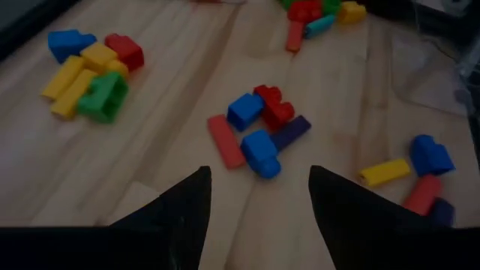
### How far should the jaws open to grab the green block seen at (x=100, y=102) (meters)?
0.045 m

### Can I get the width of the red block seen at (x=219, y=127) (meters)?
0.026 m

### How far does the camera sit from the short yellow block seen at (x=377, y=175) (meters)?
0.331 m

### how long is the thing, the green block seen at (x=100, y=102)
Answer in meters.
0.070 m

